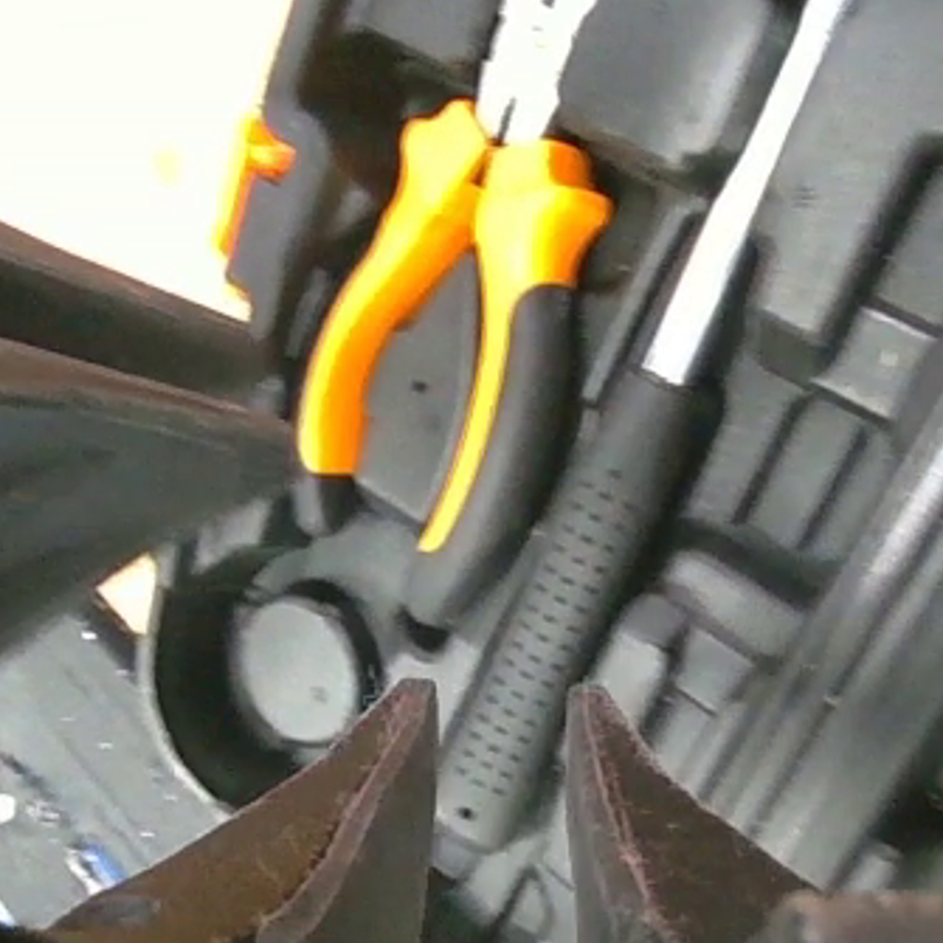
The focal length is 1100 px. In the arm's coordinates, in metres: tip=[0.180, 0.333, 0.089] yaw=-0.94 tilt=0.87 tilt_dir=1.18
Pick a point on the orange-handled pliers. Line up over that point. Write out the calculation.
Orange-handled pliers: at (488, 187)
Where the gripper would land: (665, 640)
Gap right in the picture ≈ -0.034 m
Gap up in the picture ≈ 0.079 m
Picture right, in the arm's axes = (cos(yaw), sin(yaw)) = (cos(-0.94), sin(-0.94)) = (0.590, -0.808)
Picture up, in the arm's axes = (-sin(yaw), cos(yaw)) = (0.808, 0.590)
Move = gap right × picture right + gap up × picture up = -0.034 × (0.590, -0.808) + 0.079 × (0.808, 0.590) = (0.044, 0.074) m
Target = tip + move = (0.180, 0.333) + (0.044, 0.074) = (0.224, 0.407) m
Length of the move = √(0.044² + 0.074²) = 0.086 m
Lined up before the move (within 0.02 m)? 0.086 ≥ 0.02, so no
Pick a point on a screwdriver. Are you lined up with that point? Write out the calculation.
Screwdriver: at (620, 491)
Where the gripper would land: (665, 640)
Gap right in the picture ≈ -0.010 m
Gap up in the picture ≈ 0.026 m
Picture right, in the arm's axes = (cos(yaw), sin(yaw)) = (cos(-0.94), sin(-0.94)) = (0.590, -0.808)
Picture up, in the arm's axes = (-sin(yaw), cos(yaw)) = (0.808, 0.590)
Move = gap right × picture right + gap up × picture up = -0.010 × (0.590, -0.808) + 0.026 × (0.808, 0.590) = (0.015, 0.023) m
Target = tip + move = (0.180, 0.333) + (0.015, 0.023) = (0.195, 0.356) m
Length of the move = √(0.015² + 0.023²) = 0.027 m
Lined up (within 0.02 m)? 0.027 ≥ 0.02, so no
